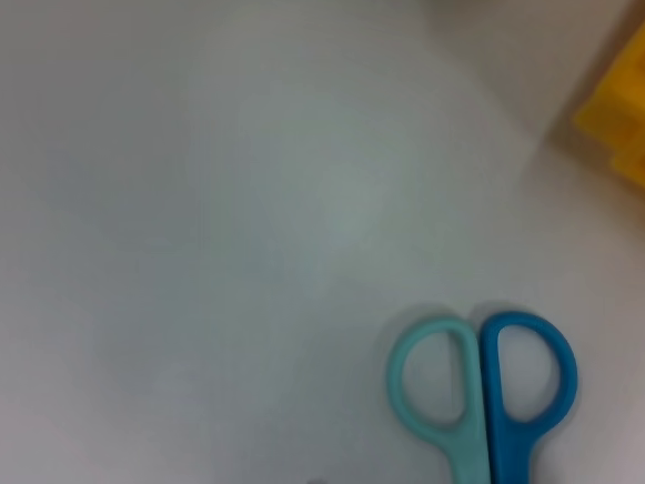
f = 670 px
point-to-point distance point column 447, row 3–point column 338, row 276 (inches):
3.5
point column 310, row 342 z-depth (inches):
7.5
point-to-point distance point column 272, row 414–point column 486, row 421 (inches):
2.3
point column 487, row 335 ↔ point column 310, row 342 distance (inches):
1.9
